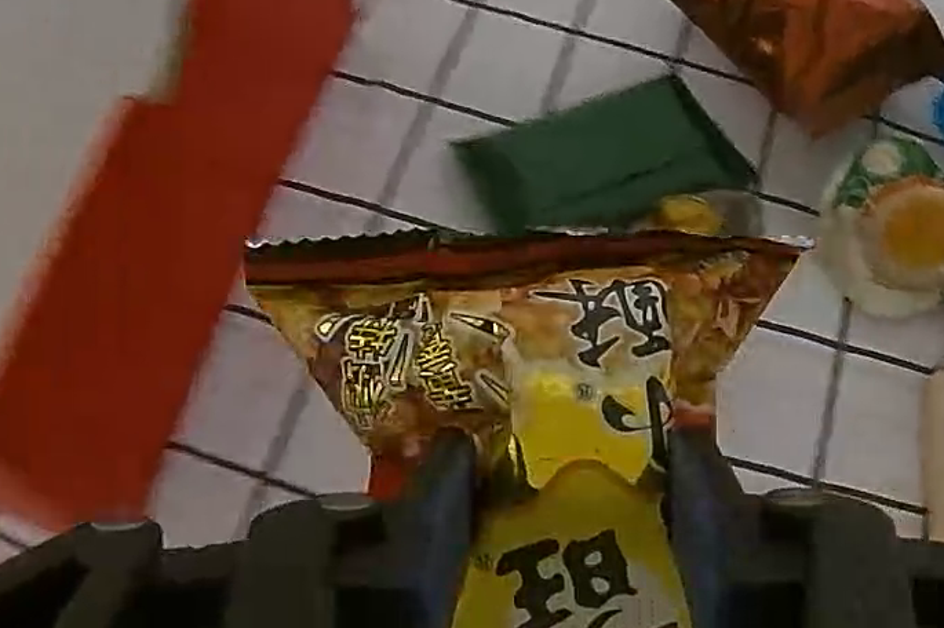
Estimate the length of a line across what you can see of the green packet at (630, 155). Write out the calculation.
Actual size: about 8.6 cm
Opposite edges: (477, 206), (718, 127)
Apparent size = sqrt((718 - 477)^2 + (206 - 127)^2) = 254 px
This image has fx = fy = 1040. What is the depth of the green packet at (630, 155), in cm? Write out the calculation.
Distance from the camera = focal length * actual size / apparent size = 1040 * 8.6 / 254 = 35.2 cm
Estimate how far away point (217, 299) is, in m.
0.294
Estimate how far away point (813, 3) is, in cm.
33.4
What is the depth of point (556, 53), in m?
0.370
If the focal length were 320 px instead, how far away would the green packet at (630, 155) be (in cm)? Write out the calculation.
Distance from the camera = focal length * actual size / apparent size = 320 * 8.6 / 254 = 10.8 cm
